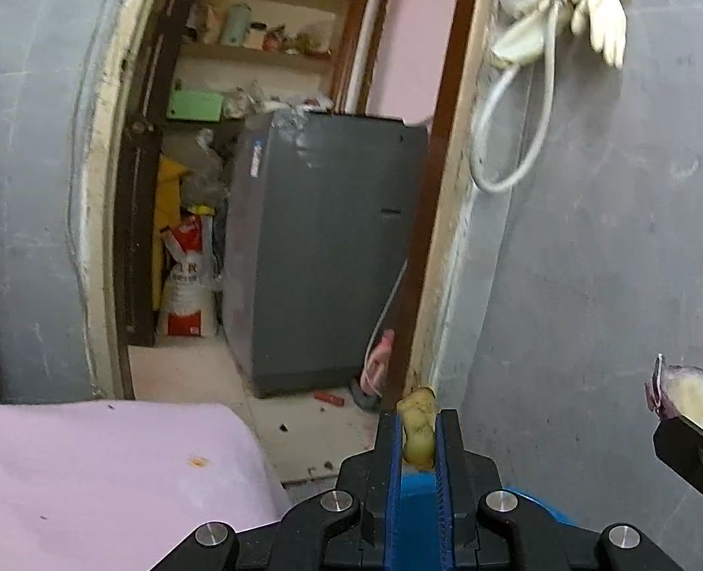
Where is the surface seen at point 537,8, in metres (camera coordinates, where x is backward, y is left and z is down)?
(-0.590, -0.332, -0.556)

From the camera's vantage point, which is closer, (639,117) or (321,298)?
(639,117)

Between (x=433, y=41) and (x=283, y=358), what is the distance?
118.3cm

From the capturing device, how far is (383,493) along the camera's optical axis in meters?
0.078

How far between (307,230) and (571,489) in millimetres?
902

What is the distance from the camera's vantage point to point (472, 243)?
2.799 feet

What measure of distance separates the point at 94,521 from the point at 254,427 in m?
0.941

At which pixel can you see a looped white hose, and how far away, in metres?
(509, 133), 0.793 metres

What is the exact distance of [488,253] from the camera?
0.866m

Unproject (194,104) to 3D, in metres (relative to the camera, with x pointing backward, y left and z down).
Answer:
(-1.517, 0.693, -0.772)

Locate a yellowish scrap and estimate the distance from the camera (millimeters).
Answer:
(415,425), 111 millimeters

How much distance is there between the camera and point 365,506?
0.075 meters

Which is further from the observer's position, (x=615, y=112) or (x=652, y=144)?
(x=615, y=112)

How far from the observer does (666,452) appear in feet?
0.333

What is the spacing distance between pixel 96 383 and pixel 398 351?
70.9 centimetres

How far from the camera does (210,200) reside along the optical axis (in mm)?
1548

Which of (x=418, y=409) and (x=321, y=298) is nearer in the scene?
(x=418, y=409)

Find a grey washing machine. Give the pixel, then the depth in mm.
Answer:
(331, 251), 1147 mm

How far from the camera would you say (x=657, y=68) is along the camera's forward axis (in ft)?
1.550

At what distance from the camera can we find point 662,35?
0.448 meters
